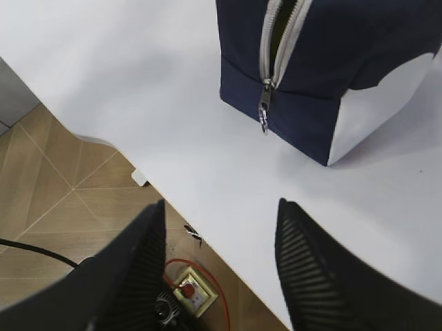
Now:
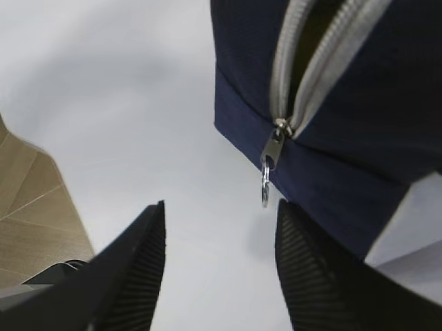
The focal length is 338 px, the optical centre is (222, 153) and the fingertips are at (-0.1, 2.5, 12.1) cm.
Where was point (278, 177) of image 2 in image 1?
[271, 117]
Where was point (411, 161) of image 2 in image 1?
[336, 84]
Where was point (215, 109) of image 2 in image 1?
[221, 86]
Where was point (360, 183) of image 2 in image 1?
[316, 106]
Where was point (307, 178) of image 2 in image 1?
[289, 111]
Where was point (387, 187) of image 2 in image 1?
[330, 104]
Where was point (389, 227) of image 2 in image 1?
[336, 130]
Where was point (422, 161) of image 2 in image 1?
[341, 83]
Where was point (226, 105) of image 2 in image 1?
[230, 81]
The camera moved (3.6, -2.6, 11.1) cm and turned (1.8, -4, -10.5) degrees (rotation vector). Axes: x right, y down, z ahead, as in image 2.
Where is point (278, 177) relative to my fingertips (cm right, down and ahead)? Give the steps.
In image 1: (271, 117)
Lens distortion: small
With the camera's turn undone = (271, 117) rotated by (-1.8, 4, 10.5) degrees = (300, 139)
Parallax in y = 139 - 177 = -38 px
Pixels from centre = 139 - 153 = -14 px
Depth = (focal length · move down - pixels from centre · move ahead) / parallax = (338 · (-2.6) - (-14) · 11.1) / (-38) = (-878.8 - (-155.4)) / (-38) = -723.4 / (-38) = 19.0 cm
Right of the camera = (x - centre x) · depth / focal length = (278 - 222) · 19.0 / 338 = 3.1 cm
Down from the camera = (y - centre y) · depth / focal length = (177 - 153) · 19.0 / 338 = 1.3 cm
Offset = (right, down, depth) - fingertips = (3.1, 1.3, 19.0) - (-0.1, 2.5, 12.1) = (3.2, -1.2, 6.9) cm
Is that point where the fingertips would close? no
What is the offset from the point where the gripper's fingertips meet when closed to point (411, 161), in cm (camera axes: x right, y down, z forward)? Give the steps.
In image 1: (336, 84)
Lens distortion: small
With the camera's turn undone = (336, 84) rotated by (-1.8, 4, 10.5) degrees = (372, 118)
Parallax in y = 118 - 161 = -43 px
Pixels from centre = 118 - 153 = -35 px
Depth = (focal length · move down - pixels from centre · move ahead) / parallax = (338 · (-2.6) - (-35) · 11.1) / (-43) = (-878.8 - (-388.5)) / (-43) = -490.3 / (-43) = 11.4 cm
Right of the camera = (x - centre x) · depth / focal length = (411 - 222) · 11.4 / 338 = 6.4 cm
Down from the camera = (y - centre y) · depth / focal length = (161 - 153) · 11.4 / 338 = 0.3 cm
Offset = (right, down, depth) - fingertips = (6.4, 0.3, 11.4) - (-0.1, 2.5, 12.1) = (6.5, -2.2, -0.7) cm
Is that point where the fingertips would close? no
